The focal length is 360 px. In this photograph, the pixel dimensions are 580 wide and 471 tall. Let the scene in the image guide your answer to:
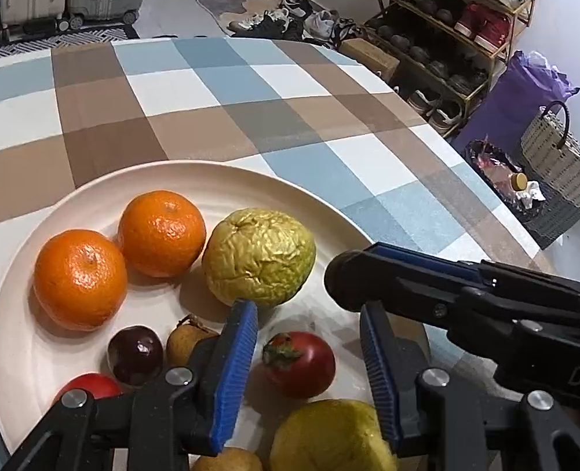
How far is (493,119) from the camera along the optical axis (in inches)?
51.77

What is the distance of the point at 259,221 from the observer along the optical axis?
0.563 ft

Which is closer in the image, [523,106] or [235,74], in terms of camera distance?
[235,74]

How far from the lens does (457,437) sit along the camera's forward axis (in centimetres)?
5.7

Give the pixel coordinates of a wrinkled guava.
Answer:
(259, 256)

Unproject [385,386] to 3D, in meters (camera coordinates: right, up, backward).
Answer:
(0.023, -0.038, -0.082)

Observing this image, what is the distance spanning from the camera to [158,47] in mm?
350

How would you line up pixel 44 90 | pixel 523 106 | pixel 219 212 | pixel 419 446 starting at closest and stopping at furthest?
pixel 419 446 < pixel 219 212 < pixel 44 90 < pixel 523 106

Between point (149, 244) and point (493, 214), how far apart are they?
35.8cm

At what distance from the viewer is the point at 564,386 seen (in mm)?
95

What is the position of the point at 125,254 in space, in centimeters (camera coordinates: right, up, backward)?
(-8.4, -1.0, -16.9)

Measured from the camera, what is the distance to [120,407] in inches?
2.84

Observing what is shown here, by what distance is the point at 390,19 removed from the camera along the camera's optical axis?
171.0 centimetres

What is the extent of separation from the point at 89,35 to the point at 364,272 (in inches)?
69.70

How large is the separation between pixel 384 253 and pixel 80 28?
6.030ft

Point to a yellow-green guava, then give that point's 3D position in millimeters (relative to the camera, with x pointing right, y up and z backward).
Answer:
(332, 459), at (14, -82, -111)

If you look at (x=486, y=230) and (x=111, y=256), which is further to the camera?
(x=486, y=230)

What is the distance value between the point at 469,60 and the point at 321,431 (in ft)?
6.121

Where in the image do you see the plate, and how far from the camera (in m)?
(29, 364), 0.128 m

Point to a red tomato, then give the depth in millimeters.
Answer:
[300,365], 146 millimeters

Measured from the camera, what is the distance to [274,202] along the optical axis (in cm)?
23.1
